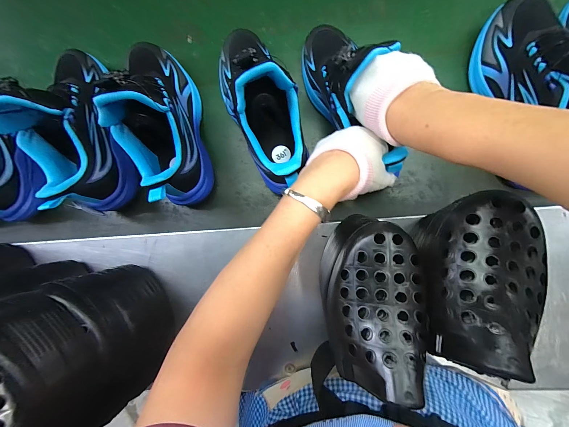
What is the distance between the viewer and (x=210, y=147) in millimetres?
408

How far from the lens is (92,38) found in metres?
0.44

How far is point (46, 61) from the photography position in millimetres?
463

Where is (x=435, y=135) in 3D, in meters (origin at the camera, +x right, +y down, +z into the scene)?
(0.124, -0.064, 0.204)

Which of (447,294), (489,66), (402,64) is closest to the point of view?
(447,294)

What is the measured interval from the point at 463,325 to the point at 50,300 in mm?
370

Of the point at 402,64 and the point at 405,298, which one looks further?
the point at 402,64

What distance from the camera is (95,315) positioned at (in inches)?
10.55

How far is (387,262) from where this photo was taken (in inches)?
8.61

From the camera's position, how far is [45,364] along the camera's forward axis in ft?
0.71

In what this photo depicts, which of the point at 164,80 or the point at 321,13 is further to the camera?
the point at 321,13

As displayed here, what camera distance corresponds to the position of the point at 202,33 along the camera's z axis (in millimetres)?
424

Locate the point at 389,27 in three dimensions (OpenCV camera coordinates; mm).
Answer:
(169, -296, 399)

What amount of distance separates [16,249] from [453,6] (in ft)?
2.60

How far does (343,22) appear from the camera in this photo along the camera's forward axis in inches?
15.94

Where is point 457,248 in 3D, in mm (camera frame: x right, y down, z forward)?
(143, 29, 206)

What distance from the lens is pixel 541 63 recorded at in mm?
280

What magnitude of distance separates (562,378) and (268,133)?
51.3 cm

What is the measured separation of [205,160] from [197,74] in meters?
0.16

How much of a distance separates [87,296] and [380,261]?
0.31 m

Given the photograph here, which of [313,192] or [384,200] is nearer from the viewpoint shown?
[313,192]

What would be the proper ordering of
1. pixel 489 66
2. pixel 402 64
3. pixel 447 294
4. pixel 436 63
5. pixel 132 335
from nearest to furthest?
pixel 447 294 < pixel 402 64 < pixel 132 335 < pixel 489 66 < pixel 436 63

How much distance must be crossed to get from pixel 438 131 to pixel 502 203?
7.8cm
